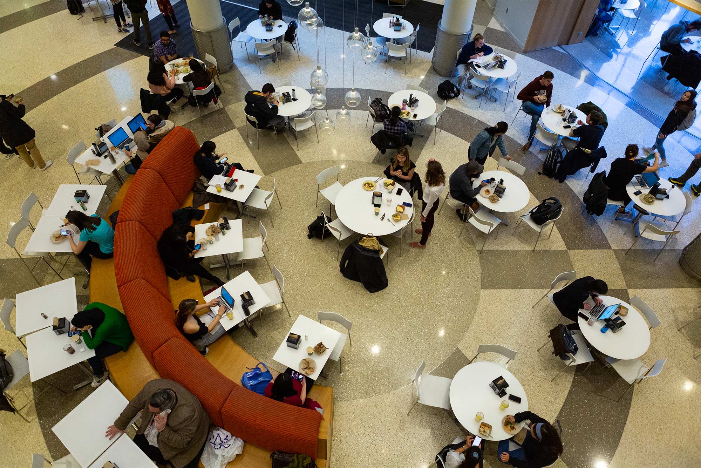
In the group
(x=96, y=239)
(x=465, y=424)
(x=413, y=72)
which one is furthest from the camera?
(x=413, y=72)

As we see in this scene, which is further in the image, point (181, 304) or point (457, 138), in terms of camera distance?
point (457, 138)

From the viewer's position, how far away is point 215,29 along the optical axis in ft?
33.7

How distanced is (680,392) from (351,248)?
16.8 ft

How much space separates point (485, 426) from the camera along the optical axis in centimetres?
492

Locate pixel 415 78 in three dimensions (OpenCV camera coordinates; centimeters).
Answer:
(172, -408, 1103)

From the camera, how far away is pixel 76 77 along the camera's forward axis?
10750mm

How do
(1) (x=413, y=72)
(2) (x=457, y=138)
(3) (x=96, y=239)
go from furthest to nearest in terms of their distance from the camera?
(1) (x=413, y=72)
(2) (x=457, y=138)
(3) (x=96, y=239)

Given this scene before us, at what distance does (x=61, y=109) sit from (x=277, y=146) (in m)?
5.33

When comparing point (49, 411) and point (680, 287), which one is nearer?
point (49, 411)

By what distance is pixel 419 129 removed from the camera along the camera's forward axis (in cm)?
962

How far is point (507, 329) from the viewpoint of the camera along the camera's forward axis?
6527mm

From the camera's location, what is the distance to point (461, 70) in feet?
33.9

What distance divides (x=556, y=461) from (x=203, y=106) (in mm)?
9824

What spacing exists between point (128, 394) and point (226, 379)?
1361 mm

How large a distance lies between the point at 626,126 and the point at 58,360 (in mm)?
11912

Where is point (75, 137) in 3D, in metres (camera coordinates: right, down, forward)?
(-6.03, -2.11, 9.19)

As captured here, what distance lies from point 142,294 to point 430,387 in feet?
13.1

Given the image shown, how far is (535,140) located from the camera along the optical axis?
9.37 metres

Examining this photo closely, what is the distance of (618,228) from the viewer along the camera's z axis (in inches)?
311

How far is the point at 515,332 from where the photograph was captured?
21.3 feet

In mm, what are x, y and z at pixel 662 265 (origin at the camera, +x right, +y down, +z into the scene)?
(5480, 560, 7371)

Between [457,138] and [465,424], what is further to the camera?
[457,138]
